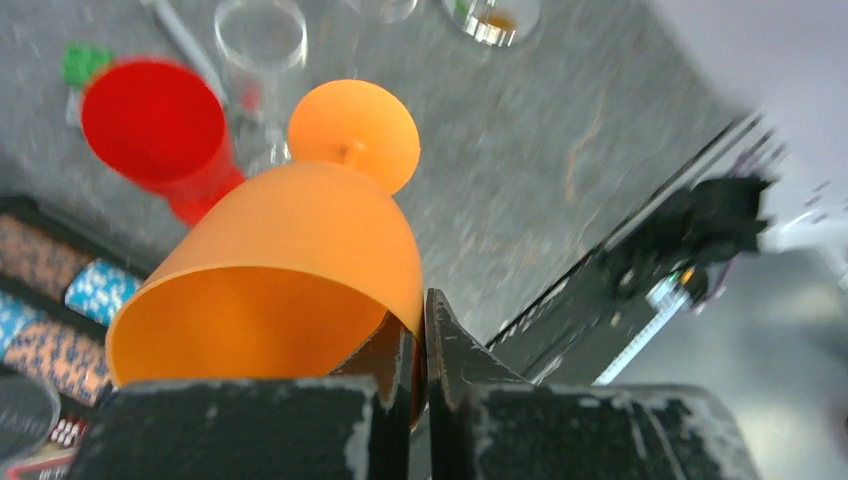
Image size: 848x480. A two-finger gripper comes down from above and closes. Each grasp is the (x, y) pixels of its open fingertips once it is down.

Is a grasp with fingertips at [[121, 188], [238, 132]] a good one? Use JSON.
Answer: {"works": true}

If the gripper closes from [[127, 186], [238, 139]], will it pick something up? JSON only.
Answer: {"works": true}

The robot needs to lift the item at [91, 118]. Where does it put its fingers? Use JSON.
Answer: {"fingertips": [[132, 194], [238, 140]]}

